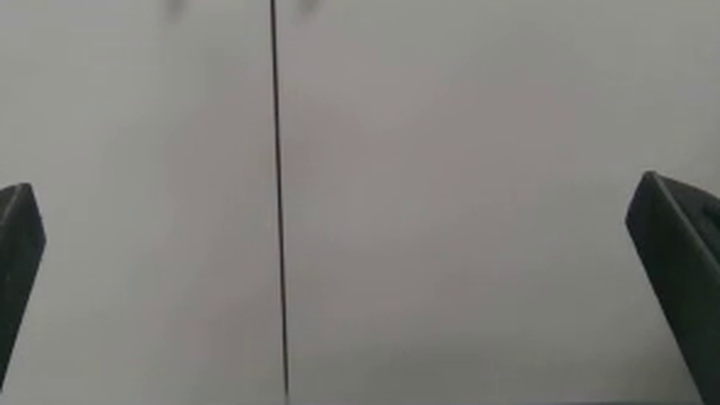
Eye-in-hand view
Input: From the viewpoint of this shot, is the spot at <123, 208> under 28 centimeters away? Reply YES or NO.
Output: NO
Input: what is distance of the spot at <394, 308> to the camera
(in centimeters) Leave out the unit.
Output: 58.3
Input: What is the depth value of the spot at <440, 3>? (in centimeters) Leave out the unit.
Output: 44.0
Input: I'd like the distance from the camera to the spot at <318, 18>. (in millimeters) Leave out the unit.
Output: 437
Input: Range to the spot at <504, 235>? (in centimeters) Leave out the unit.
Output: 55.1
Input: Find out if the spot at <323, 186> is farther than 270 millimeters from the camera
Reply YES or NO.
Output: YES
